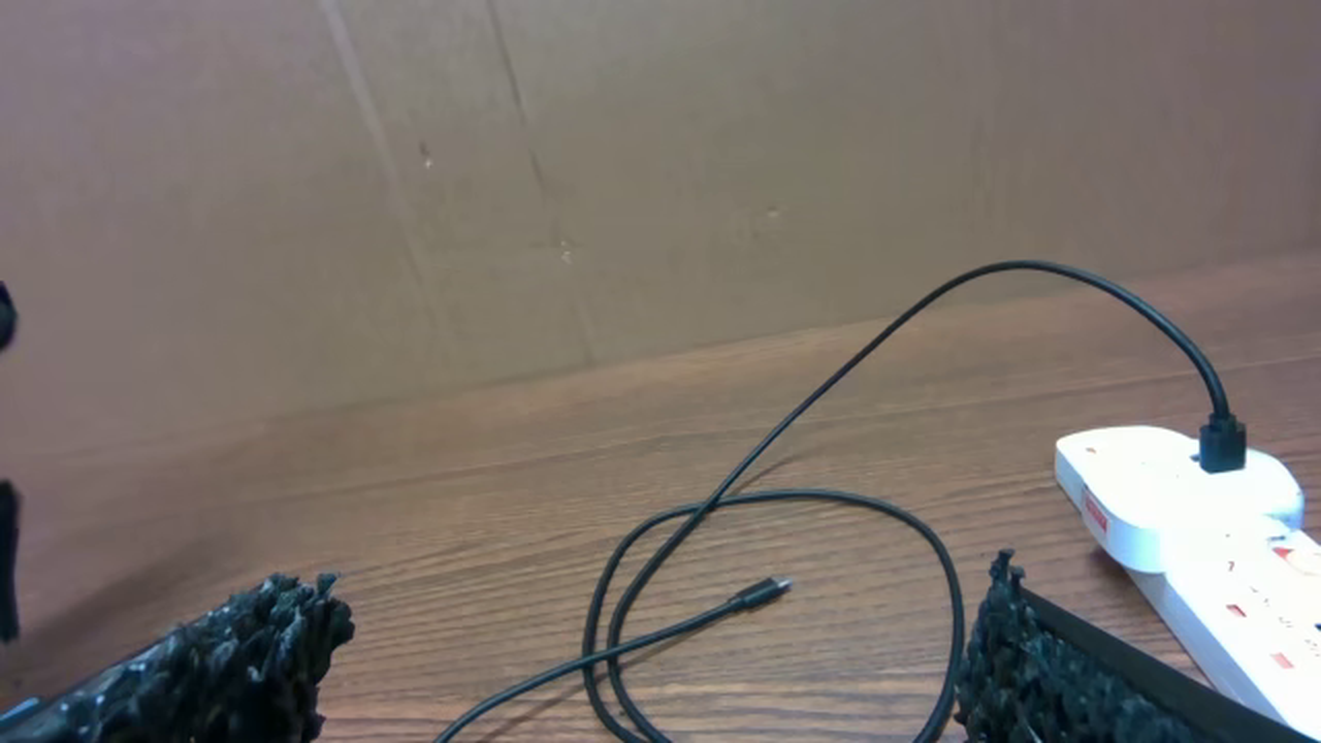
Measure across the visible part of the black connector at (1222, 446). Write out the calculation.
Real size ≈ 2.3 cm
Opposite edges: (1222, 415), (1222, 471)
Apparent size = 471 − 415 = 56 px
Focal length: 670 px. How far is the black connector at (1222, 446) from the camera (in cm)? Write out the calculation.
Distance from the camera = focal length × real size / apparent size = 670 × 2.3 / 56 = 27.5 cm
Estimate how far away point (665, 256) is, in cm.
61.2
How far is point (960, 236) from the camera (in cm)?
57.2
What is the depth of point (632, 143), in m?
0.574
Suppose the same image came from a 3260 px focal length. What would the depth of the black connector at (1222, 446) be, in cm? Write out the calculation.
Distance from the camera = focal length × real size / apparent size = 3260 × 2.3 / 56 = 133.9 cm
